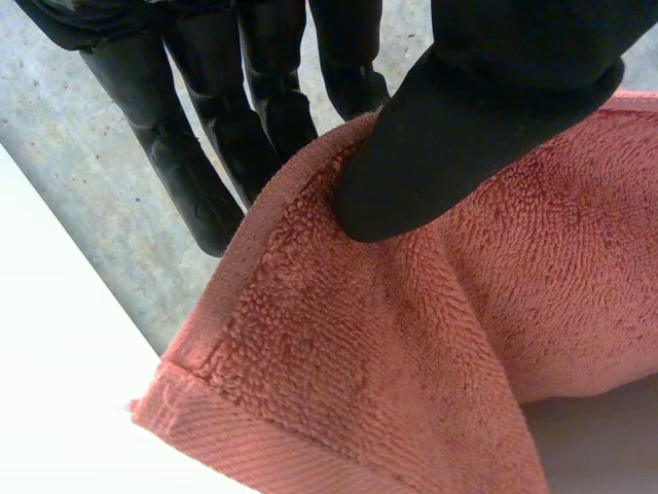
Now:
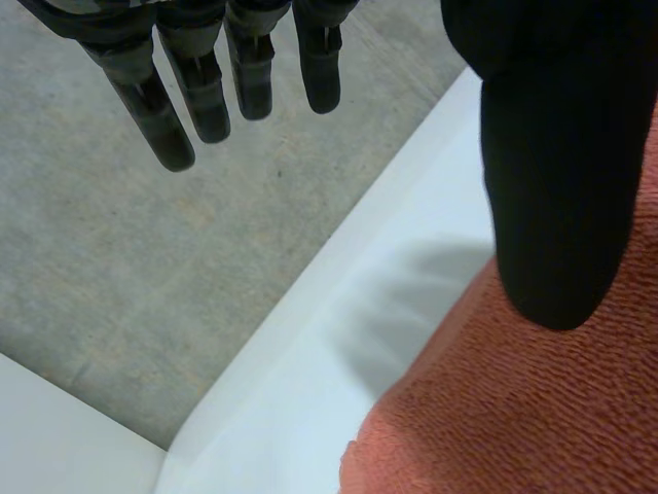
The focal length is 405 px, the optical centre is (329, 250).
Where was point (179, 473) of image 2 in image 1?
out of view
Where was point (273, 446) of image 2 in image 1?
out of view
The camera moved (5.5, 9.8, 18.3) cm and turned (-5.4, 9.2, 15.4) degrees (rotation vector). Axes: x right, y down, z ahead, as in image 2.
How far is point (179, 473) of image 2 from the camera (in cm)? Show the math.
Match in image 1: out of view, so can't triangulate
Depth by eye ≈ 38.6 cm
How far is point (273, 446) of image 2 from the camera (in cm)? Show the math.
Match in image 1: out of view, so can't triangulate
Depth by eye ≈ 26.2 cm
